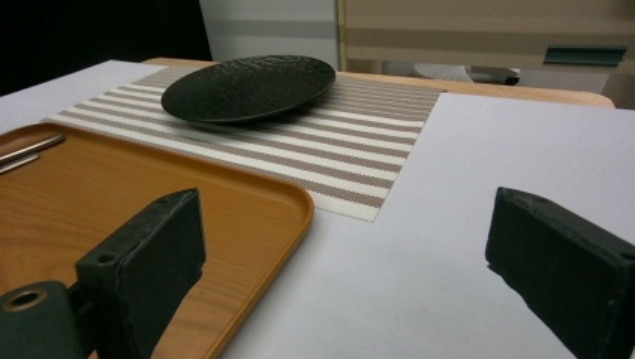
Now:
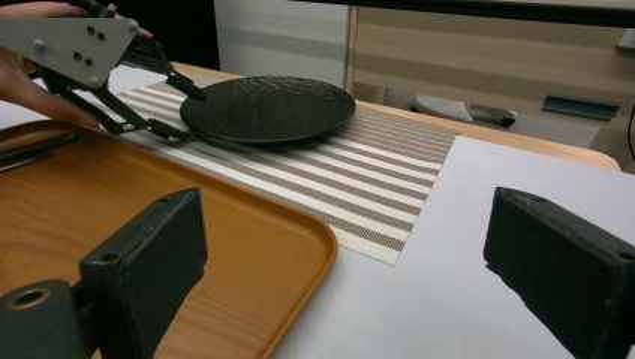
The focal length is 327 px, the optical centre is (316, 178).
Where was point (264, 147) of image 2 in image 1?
[246, 126]
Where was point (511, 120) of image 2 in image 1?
[515, 79]
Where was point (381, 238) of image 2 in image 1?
[360, 197]
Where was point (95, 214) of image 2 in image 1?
[82, 205]
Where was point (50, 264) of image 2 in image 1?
[40, 253]
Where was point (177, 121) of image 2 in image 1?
[160, 112]
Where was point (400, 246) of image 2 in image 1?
[379, 202]
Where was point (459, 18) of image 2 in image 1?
out of view
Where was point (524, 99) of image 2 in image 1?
[525, 54]
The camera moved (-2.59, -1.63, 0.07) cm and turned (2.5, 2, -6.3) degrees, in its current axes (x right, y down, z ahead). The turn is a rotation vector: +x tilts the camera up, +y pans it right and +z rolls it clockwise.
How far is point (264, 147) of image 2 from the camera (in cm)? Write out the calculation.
In image 1: (246, 126)
Lens distortion: small
With the camera's turn undone = (246, 126) rotated by (-2.5, -2, 6.3) degrees = (240, 132)
Parallax in x = 240 - 264 = -24 px
Pixels from centre = 240 - 316 = -76 px
Depth = (focal length · move right - pixels from centre · move ahead) / parallax = (327 · (-2.59) - (-76) · 0.07) / (-24) = (-846.93 - (-5.32)) / (-24) = -841.61 / (-24) = 35.1 cm
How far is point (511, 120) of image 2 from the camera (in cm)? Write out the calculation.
In image 1: (515, 79)
Lens distortion: small
With the camera's turn undone = (515, 79) rotated by (-2.5, -2, 6.3) degrees = (506, 117)
Parallax in x = 506 - 511 = -5 px, too small to triangulate
Depth ≈ 187.6 cm
